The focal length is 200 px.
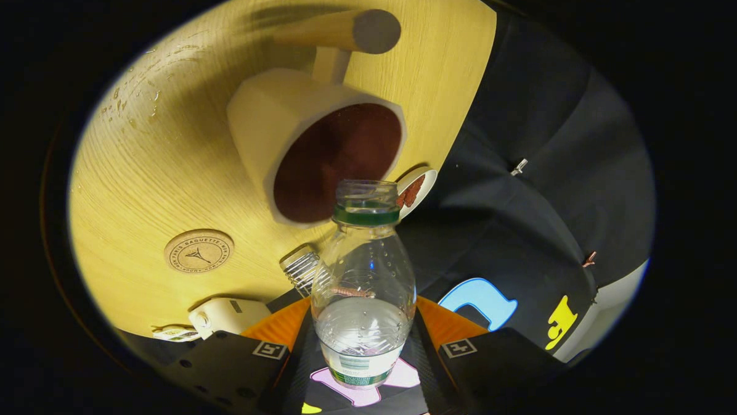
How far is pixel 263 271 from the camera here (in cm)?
36.3

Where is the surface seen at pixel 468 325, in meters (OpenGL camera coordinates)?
(0.052, -0.069, -0.077)

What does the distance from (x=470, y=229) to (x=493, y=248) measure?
127 mm

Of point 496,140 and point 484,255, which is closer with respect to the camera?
point 484,255

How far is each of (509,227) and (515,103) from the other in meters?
0.594

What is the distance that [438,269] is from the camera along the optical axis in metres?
0.591

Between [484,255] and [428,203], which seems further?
[428,203]

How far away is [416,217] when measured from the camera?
70.4 cm

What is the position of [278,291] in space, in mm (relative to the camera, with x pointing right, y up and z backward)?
(-258, -276, -495)

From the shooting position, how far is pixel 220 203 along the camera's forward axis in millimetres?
181

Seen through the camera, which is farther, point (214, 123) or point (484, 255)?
point (484, 255)

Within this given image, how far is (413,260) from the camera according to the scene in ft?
1.998

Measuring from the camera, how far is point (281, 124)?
0.061 metres

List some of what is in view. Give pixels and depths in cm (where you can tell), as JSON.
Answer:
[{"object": "yellow wooden table", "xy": [150, 156]}, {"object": "round wooden coaster", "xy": [199, 250], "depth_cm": 19.2}, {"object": "green neck ring", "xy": [366, 218]}]

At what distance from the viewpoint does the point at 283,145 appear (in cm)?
6.0

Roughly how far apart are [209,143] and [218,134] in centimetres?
1.2

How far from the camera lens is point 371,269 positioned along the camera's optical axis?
3.54 inches

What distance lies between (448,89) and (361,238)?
373 millimetres
